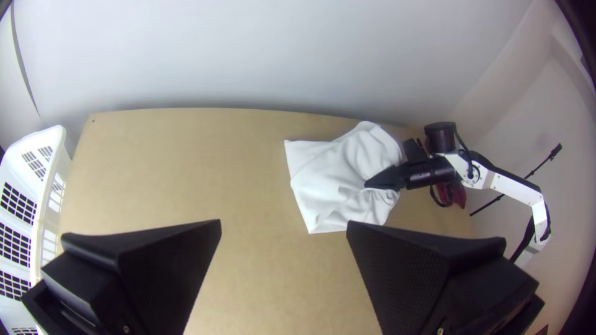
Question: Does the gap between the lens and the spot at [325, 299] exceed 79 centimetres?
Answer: No.

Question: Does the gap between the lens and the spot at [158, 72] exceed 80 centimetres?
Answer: No.

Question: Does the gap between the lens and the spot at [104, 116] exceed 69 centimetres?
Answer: No.

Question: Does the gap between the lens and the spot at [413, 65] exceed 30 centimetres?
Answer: Yes.

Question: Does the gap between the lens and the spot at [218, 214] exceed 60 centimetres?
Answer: No.

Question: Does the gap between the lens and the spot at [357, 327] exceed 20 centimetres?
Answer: Yes.

